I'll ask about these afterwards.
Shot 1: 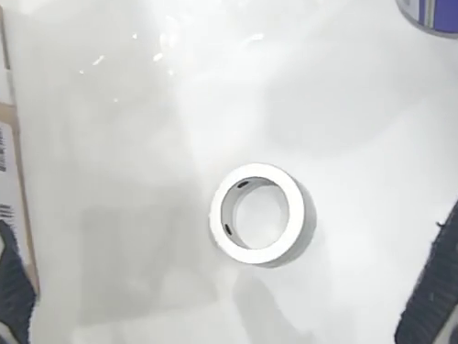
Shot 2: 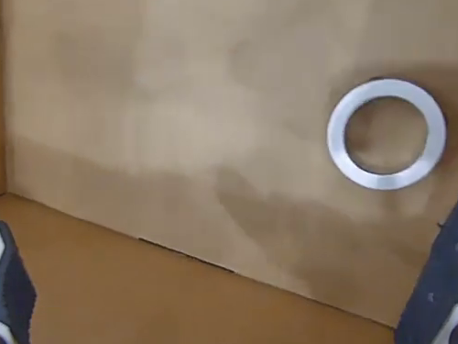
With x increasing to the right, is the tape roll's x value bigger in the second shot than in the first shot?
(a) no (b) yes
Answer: (b)
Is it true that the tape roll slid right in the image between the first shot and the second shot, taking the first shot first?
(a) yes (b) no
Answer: (a)
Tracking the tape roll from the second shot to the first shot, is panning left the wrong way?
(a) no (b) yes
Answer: (a)
